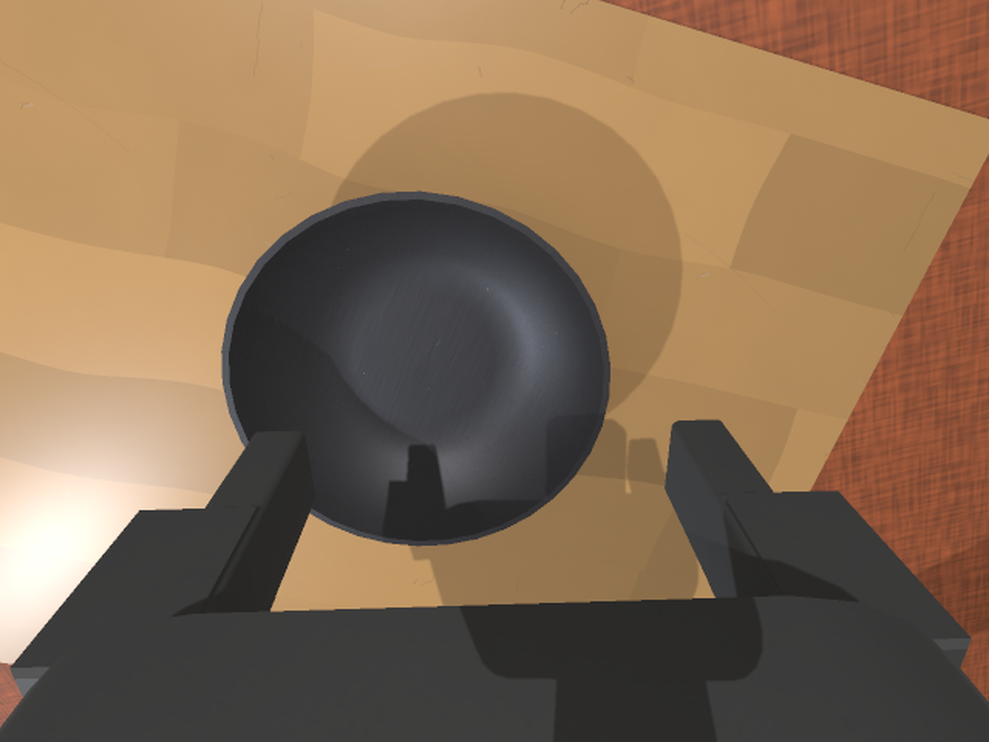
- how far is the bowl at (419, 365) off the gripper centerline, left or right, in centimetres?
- 3.2cm to the left
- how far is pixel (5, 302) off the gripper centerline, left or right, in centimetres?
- 21.8cm to the left
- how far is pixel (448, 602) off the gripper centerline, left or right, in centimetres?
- 2.2cm to the left
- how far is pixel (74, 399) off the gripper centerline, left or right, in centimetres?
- 20.0cm to the left
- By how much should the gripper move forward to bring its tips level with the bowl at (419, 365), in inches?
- 5.4in
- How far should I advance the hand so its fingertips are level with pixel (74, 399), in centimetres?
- 14.0cm
